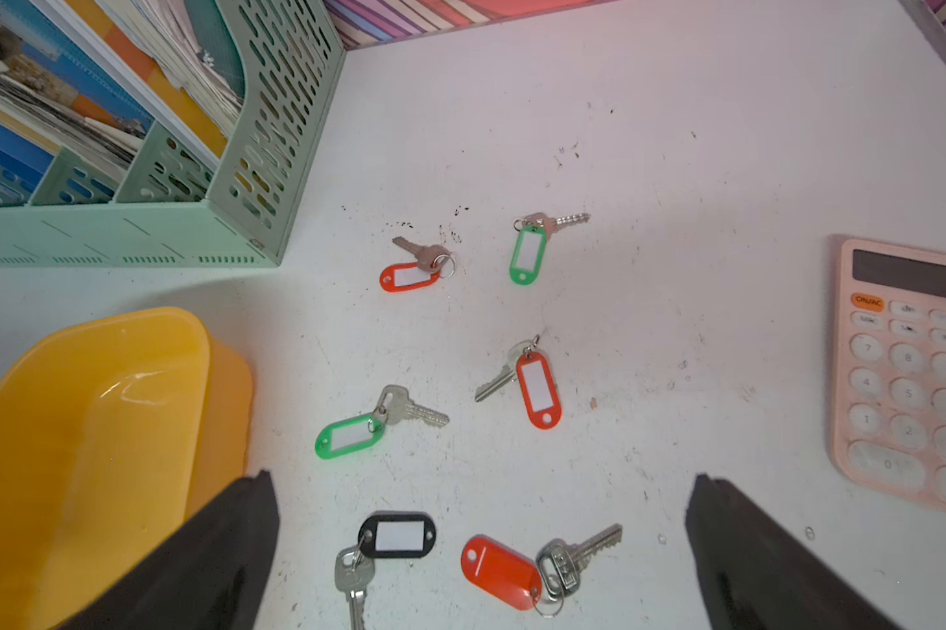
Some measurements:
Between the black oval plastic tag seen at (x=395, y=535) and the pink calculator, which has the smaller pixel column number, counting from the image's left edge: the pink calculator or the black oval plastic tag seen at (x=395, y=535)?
The black oval plastic tag
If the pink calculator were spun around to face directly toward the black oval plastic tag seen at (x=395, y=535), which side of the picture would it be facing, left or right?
Left
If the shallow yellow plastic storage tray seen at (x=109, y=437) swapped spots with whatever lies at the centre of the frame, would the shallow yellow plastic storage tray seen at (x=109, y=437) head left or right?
Right
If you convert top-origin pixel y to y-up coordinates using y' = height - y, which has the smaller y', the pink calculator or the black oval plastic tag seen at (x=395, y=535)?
The black oval plastic tag
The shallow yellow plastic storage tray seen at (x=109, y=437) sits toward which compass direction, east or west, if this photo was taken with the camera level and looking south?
East
